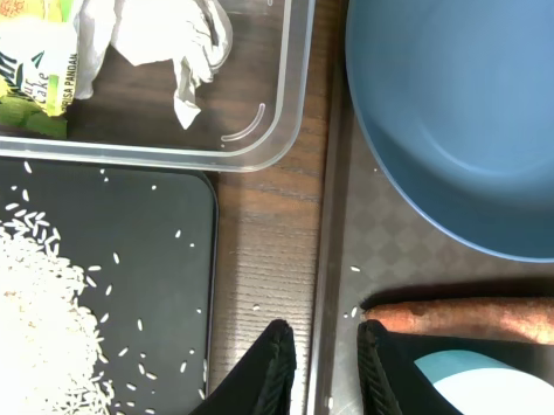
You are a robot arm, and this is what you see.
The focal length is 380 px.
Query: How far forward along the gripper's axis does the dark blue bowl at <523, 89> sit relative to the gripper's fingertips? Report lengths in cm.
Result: ~16.2cm
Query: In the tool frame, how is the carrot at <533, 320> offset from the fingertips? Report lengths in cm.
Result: Right by 11.9cm, then down by 7.9cm, then forward by 9.1cm
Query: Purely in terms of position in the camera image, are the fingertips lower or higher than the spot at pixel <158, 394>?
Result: Higher
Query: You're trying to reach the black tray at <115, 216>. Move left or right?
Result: Left
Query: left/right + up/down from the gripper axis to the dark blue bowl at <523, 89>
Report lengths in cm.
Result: Right by 12.0cm, then up by 3.5cm
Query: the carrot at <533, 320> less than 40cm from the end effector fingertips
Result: Yes
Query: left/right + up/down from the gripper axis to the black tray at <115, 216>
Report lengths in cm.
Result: Left by 11.4cm, then down by 2.6cm
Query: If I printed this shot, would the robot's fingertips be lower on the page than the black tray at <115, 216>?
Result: Yes
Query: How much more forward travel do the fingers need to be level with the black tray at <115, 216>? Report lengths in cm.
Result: ~11.4cm
